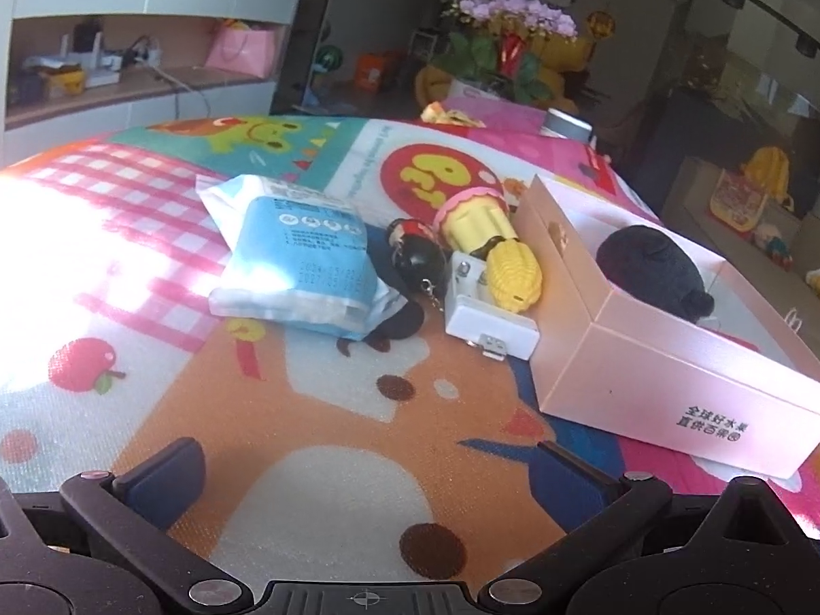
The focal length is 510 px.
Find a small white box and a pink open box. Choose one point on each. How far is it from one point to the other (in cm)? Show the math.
Small white box: pixel (489, 311), depth ≈ 25.2 cm
Pink open box: pixel (670, 362), depth ≈ 20.1 cm
Offset across the image ≈ 7.9 cm
Depth offset = 25.2 - 20.1 = 5.1 cm
Distance = √(offset across the image² + depth offset²) = √(7.9² + 5.1²) = 9.4 cm
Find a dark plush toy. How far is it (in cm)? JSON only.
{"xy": [653, 271], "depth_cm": 30.4}
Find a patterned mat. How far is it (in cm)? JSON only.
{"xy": [296, 458], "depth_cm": 17.2}
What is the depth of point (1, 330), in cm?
17.5
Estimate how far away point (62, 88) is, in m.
1.34
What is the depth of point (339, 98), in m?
3.43
